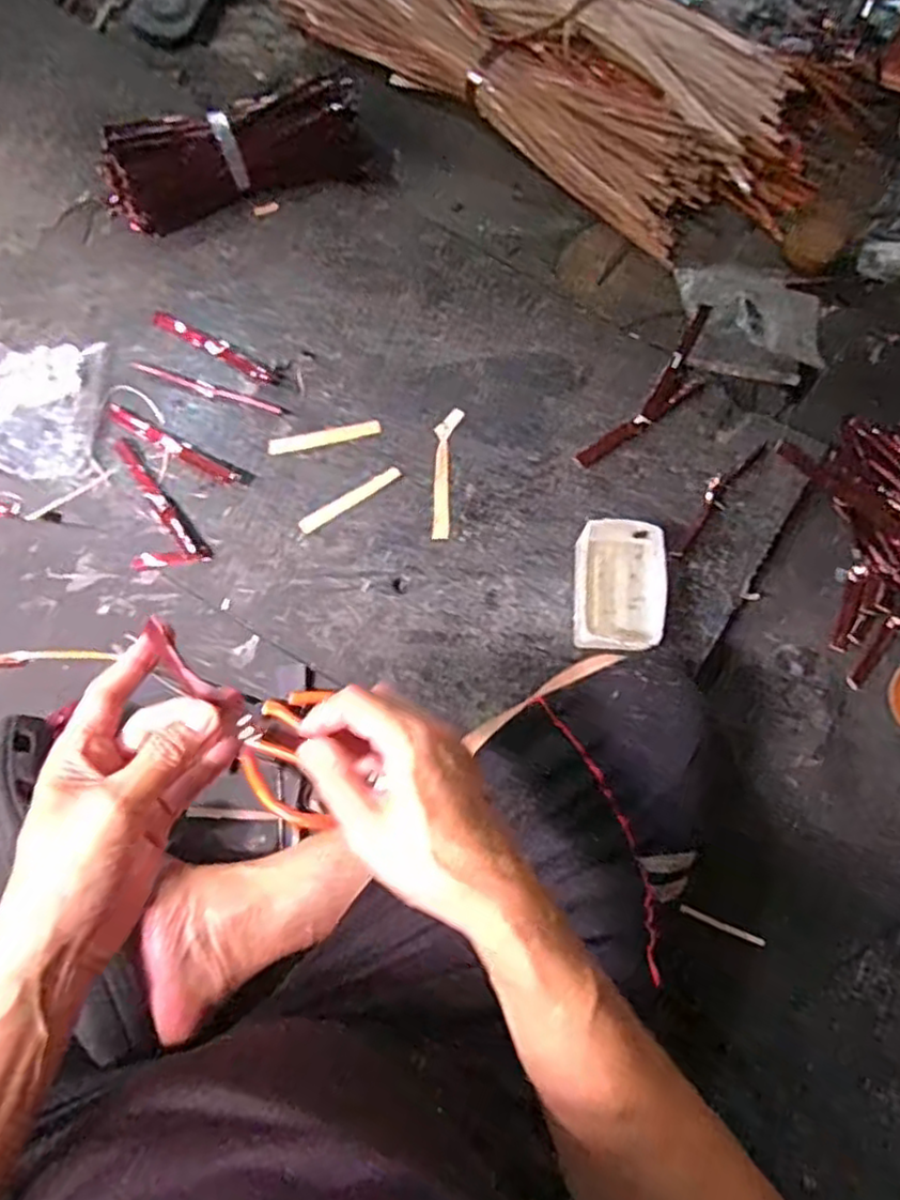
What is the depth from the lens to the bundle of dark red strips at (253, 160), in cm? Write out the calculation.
Edges: (107, 186), (360, 128)
Real size across the line of sight ≈ 25.5 cm
Size in pixels = √((360 − 107)² + (186 − 128)²) = 260 px
Focal length ≈ 730 px
Depth = focal length × real size / size in pixels = 730 × 25.5 / 260 = 71.6 cm
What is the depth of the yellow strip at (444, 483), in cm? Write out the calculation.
Edges: (452, 409), (435, 541)
Real size across the line of sight ≈ 11.9 cm
Size in pixels = √((452 − 435)² + (541 − 409)²) = 133 px
Depth = focal length × real size / size in pixels = 730 × 11.9 / 133 = 65.3 cm
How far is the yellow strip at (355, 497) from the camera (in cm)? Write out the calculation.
Edges: (299, 531), (400, 470)
Real size across the line of sight ≈ 10.5 cm
Size in pixels = √((400 − 299)² + (531 − 470)²) = 118 px
Depth = focal length × real size / size in pixels = 730 × 10.5 / 118 = 65.0 cm
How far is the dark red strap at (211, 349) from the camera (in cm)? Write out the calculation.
Edges: (154, 314), (279, 383)
Real size across the line of sight ≈ 13.4 cm
Size in pixels = √((279 − 154)² + (383 − 314)²) = 143 px
Depth = focal length × real size / size in pixels = 730 × 13.4 / 143 = 68.4 cm
